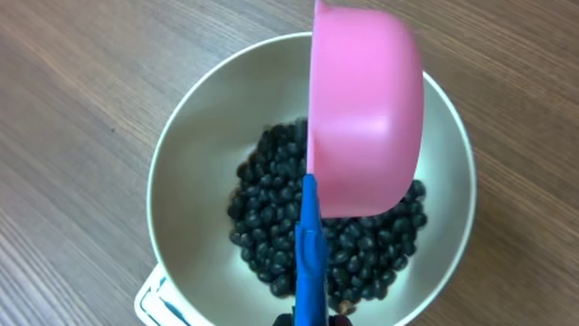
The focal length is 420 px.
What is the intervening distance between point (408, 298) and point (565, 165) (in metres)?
0.16

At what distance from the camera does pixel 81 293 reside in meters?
0.34

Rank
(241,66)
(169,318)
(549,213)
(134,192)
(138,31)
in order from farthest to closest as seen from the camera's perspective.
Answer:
(138,31) > (134,192) > (169,318) > (549,213) > (241,66)

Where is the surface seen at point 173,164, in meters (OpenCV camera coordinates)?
(-0.065, 0.001, 0.242)

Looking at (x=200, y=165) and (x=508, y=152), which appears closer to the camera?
(x=200, y=165)

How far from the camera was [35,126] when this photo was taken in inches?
15.64

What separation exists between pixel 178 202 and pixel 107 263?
0.454 feet

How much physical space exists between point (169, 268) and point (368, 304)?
0.363ft

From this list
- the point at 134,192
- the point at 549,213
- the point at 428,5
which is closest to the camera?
the point at 549,213

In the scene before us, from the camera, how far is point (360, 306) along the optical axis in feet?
0.77

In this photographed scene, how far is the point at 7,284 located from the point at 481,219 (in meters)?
0.38

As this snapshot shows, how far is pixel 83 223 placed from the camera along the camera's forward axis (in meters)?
0.36

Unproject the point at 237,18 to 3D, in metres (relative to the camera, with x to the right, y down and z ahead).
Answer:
(-0.044, -0.126, 0.374)

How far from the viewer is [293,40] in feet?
0.78

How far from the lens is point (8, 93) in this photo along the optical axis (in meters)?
0.42

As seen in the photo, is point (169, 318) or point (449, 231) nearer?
point (449, 231)

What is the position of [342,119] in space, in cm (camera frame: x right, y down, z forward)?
(1.6, -1.3, 12.2)

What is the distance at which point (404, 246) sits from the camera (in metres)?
0.24

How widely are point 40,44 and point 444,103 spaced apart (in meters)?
0.40

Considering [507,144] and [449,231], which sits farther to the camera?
[507,144]

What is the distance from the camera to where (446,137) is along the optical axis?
0.21m

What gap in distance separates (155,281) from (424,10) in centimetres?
29.2

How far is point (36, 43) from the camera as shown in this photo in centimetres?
42.6
